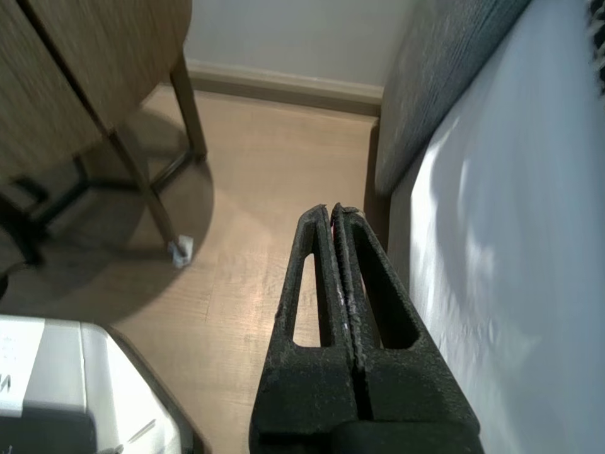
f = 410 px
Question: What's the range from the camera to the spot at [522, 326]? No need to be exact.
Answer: 10 in

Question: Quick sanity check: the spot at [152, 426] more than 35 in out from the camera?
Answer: No

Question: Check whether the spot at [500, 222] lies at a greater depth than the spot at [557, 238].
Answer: Yes

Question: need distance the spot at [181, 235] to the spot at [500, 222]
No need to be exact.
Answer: 23 in

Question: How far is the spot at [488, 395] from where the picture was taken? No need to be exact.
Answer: 11 in

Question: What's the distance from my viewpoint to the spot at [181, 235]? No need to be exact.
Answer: 29 in

